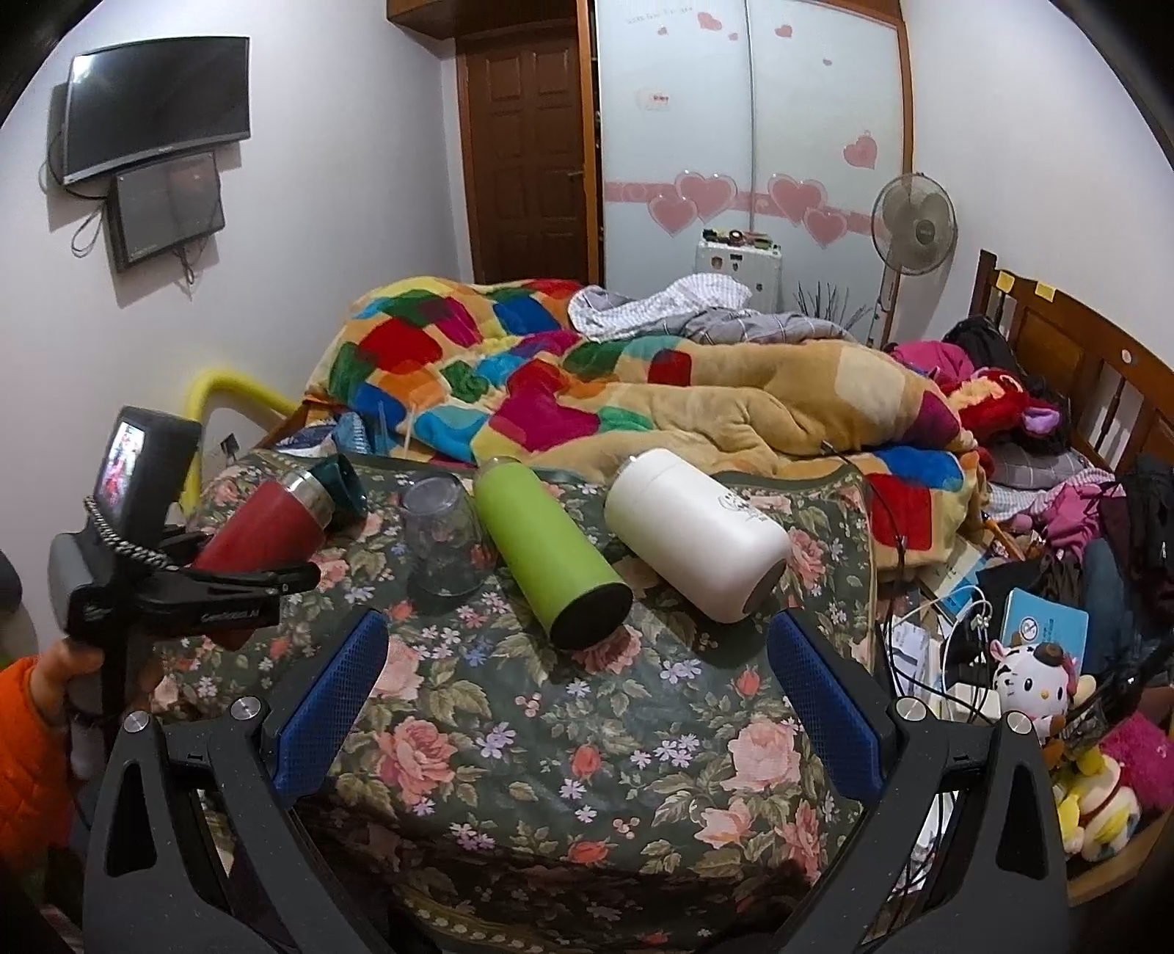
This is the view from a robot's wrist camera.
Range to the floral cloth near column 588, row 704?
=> 28.3 centimetres.
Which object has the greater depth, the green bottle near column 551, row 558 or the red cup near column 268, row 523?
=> The green bottle.
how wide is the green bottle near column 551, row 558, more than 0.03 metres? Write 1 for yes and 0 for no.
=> 1
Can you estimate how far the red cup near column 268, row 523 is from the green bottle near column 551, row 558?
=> 18.7 centimetres.
